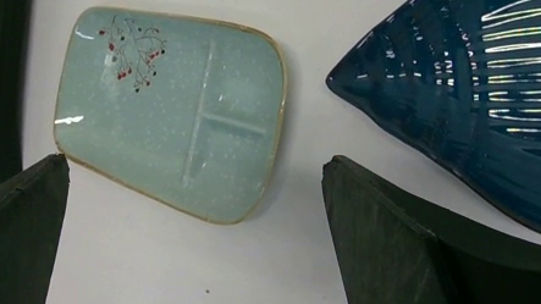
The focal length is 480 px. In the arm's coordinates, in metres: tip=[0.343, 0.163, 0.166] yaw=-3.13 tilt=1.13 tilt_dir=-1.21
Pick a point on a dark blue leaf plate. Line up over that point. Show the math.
Dark blue leaf plate: pixel (500, 78)
Going straight down, the gripper lands at: (371, 167)
Error right in the image ≈ 0.073 m
Error up in the image ≈ 0.043 m
Image right, in the arm's axes = (cos(yaw), sin(yaw)) = (cos(-3.13), sin(-3.13)) = (-1.000, -0.012)
Image up, in the arm's axes = (-sin(yaw), cos(yaw)) = (0.012, -1.000)
Move = error right × image right + error up × image up = 0.073 × (-1.000, -0.012) + 0.043 × (0.012, -1.000) = (-0.072, -0.044) m
Target = tip + move = (0.343, 0.163) + (-0.072, -0.044) = (0.271, 0.119) m
Distance to move = √((-0.072)² + (-0.044)²) = 0.084 m
Lined up to begin with (within 0.02 m)? 0.084 ≥ 0.02, so no
